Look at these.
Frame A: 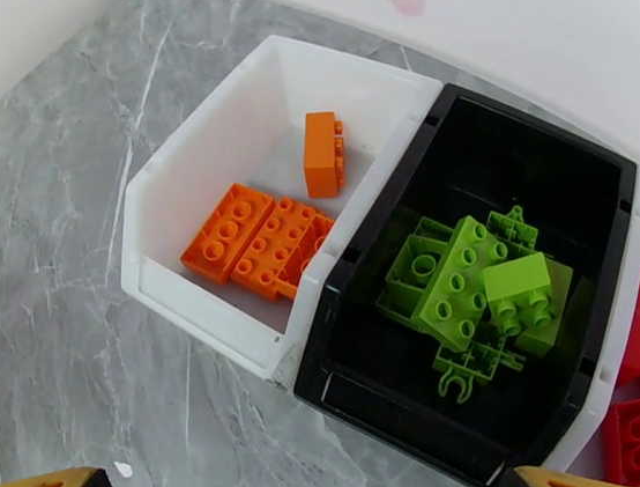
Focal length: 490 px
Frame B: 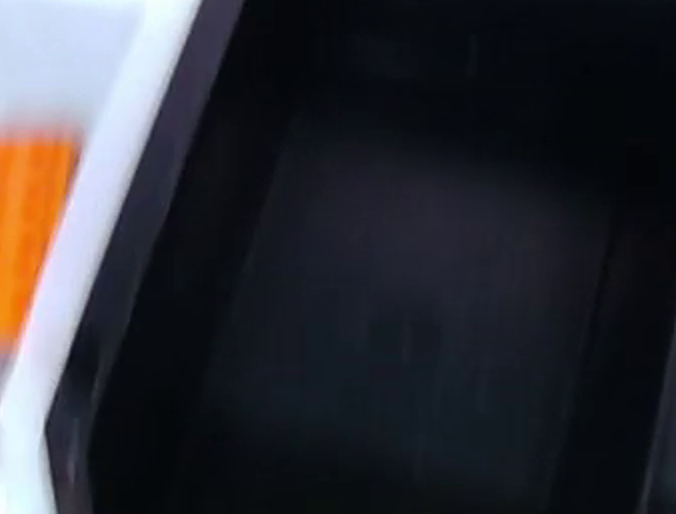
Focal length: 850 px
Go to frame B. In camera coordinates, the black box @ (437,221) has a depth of 9 inches.
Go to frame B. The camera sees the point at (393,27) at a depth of 9 inches.
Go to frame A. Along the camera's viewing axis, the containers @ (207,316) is 10 inches out.
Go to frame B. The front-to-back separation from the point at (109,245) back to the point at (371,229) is 3 inches.
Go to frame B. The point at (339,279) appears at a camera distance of 9 inches.
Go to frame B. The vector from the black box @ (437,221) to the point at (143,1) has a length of 5 inches.
